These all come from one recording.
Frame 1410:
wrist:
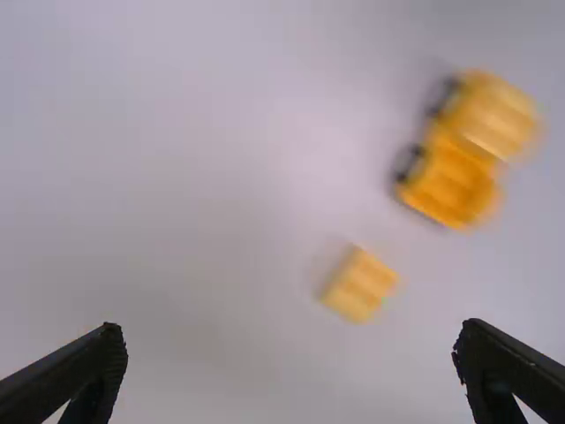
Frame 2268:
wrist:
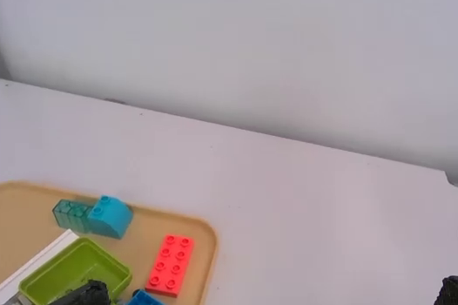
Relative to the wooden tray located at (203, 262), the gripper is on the right.
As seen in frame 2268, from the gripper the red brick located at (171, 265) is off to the left.
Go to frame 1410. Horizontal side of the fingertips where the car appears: right
